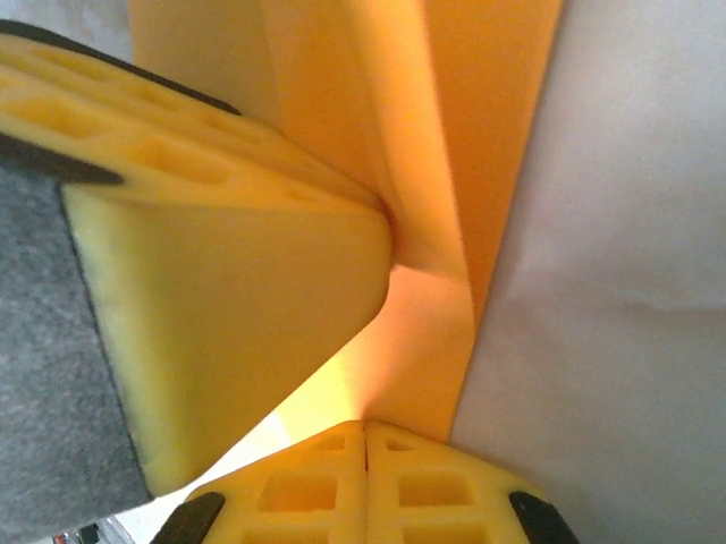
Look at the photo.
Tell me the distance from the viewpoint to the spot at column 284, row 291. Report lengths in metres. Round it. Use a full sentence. The depth of the spot at column 284, row 291 is 0.05 m.
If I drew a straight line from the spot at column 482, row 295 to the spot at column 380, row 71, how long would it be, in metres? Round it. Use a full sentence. The segment joining the spot at column 482, row 295 and the spot at column 380, row 71 has a length of 0.04 m.
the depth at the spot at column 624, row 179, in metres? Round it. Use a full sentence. The camera sees the spot at column 624, row 179 at a depth of 0.05 m.
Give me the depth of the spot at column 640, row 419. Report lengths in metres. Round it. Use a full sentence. The camera is separated from the spot at column 640, row 419 by 0.06 m.
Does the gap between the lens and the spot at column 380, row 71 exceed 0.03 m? Yes
